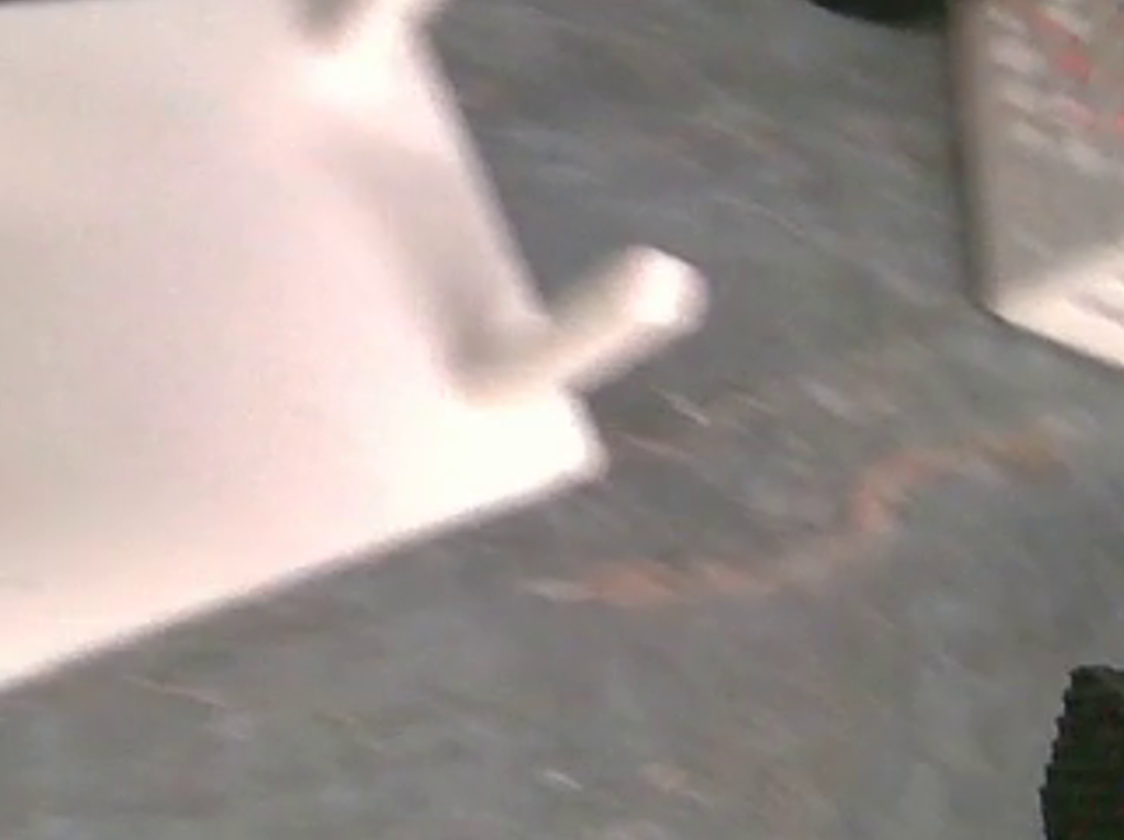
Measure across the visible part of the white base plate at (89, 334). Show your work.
Real size ≈ 12.1 cm
Edges: (13, 3), (185, 617)
Size in pixels = sqrt((185 - 13)^2 + (617 - 3)^2) = 638 px
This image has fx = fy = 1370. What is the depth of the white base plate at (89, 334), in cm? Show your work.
Depth = focal length * real size / size in pixels = 1370 * 12.1 / 638 = 26.0 cm
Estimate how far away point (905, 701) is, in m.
0.308
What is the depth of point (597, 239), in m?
0.324
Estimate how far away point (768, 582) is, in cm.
30.5
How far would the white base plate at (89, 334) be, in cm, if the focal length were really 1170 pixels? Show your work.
Depth = focal length * real size / size in pixels = 1170 * 12.1 / 638 = 22.2 cm
